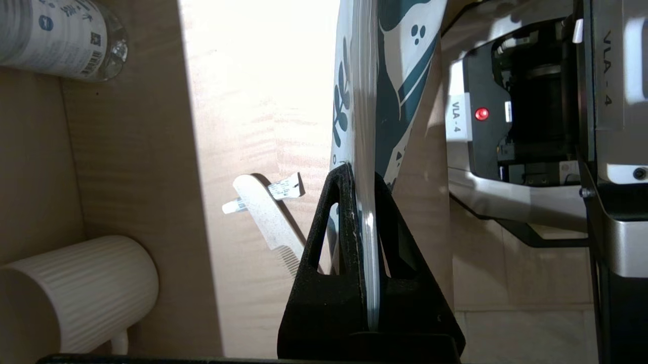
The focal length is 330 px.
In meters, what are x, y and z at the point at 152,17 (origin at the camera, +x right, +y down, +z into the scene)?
(-0.149, -0.148, 0.282)

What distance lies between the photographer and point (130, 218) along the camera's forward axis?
0.318m

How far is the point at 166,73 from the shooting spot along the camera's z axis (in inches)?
11.26

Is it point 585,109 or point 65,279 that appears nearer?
point 65,279

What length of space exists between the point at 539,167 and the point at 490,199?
124 mm

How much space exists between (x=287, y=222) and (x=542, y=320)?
0.966m

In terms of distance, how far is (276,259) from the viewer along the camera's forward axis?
0.280 m

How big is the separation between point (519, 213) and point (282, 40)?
625mm

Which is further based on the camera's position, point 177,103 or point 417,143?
point 177,103

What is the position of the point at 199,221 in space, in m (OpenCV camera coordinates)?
(-0.113, 0.030, 0.297)

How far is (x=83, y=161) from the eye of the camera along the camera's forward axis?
326 mm

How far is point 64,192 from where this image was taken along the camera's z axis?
321mm

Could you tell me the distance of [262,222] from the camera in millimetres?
262

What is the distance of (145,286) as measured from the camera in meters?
0.300

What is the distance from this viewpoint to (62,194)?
1.045 feet

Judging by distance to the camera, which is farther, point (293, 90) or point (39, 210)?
point (39, 210)

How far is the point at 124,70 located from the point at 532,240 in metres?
0.766

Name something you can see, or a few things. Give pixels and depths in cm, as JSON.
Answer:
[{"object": "small paper tag", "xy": [285, 187], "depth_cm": 25.9}, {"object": "white comb", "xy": [264, 215], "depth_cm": 26.1}]
